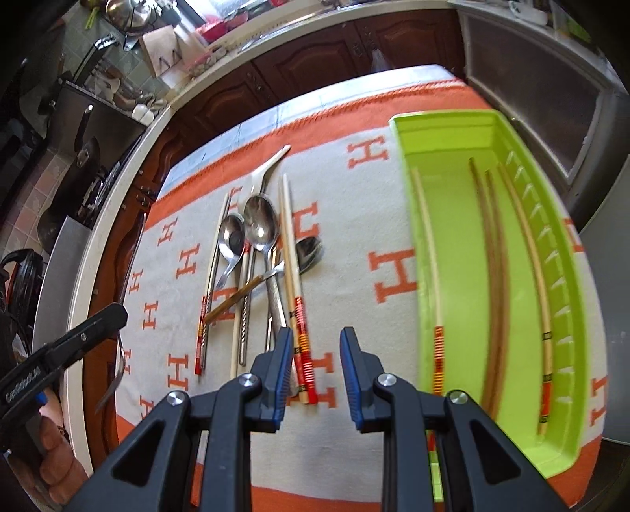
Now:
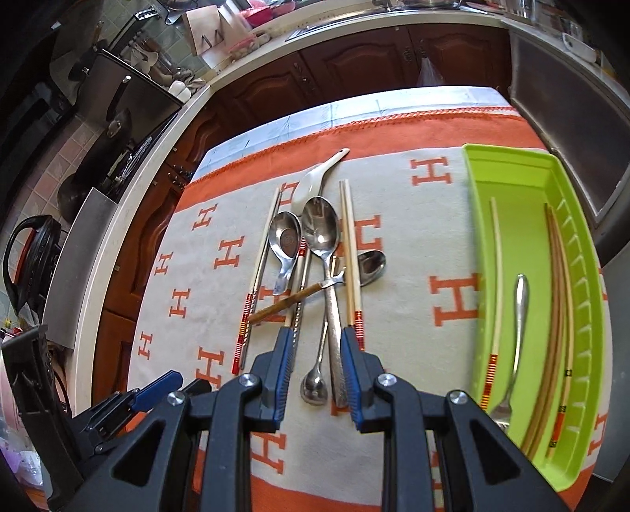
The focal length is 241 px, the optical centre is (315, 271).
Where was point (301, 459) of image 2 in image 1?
[264, 454]
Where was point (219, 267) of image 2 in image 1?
[180, 276]
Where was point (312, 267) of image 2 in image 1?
[256, 262]
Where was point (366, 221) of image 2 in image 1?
[304, 210]
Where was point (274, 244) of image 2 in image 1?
[223, 246]
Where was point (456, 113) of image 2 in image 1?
[395, 93]
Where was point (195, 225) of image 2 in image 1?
[159, 241]
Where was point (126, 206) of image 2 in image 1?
[99, 231]
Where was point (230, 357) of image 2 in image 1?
[193, 359]
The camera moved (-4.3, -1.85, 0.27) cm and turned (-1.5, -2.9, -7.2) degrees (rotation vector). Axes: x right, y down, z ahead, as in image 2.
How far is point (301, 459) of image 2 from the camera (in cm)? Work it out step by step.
In image 1: (264, 454)
Lens distortion: too large to triangulate
Depth ≈ 16.8 cm
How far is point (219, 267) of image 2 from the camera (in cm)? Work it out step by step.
In image 1: (180, 276)
Lens distortion: too large to triangulate
Depth ≈ 30.3 cm
